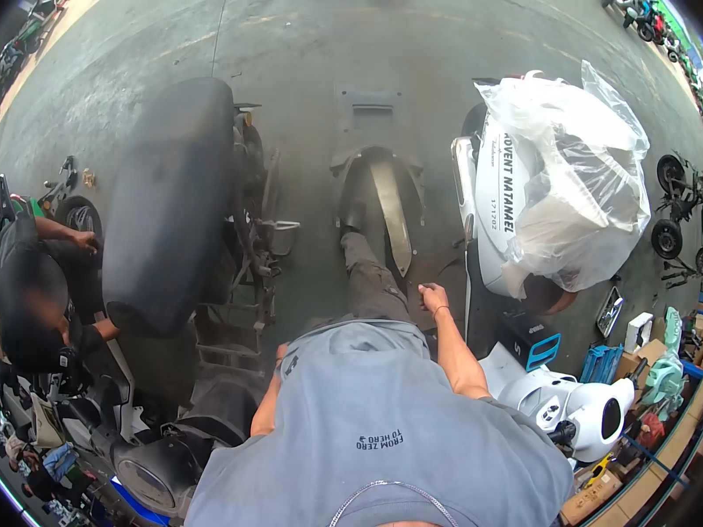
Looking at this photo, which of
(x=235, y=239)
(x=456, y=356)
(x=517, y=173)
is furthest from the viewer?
(x=235, y=239)

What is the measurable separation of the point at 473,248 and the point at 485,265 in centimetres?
9.1

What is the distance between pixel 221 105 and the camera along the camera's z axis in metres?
0.505

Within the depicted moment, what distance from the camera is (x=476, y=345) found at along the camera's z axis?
118.2cm

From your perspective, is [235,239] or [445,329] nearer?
[445,329]

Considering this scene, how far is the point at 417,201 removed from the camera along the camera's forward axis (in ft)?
4.556

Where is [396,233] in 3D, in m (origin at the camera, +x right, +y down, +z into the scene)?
(0.234, -0.152, 1.383)

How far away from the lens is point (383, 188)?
1356 mm

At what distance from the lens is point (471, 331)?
117.7 centimetres

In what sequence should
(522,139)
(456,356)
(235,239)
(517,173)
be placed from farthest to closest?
(235,239) → (517,173) → (522,139) → (456,356)

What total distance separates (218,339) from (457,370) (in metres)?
1.134

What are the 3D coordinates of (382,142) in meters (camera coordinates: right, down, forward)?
(0.168, -0.643, 1.341)

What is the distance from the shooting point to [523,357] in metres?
0.927

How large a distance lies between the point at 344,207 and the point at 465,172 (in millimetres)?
596

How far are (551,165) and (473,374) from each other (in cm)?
51.2

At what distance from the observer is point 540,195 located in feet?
1.753

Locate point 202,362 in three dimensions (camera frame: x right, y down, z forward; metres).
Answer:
(-0.698, 0.465, 1.076)

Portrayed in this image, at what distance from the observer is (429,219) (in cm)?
143.1

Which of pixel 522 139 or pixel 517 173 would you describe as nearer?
pixel 522 139

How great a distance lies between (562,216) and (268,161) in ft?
3.313

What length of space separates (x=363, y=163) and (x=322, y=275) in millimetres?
610

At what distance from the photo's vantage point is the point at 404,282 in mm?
1424
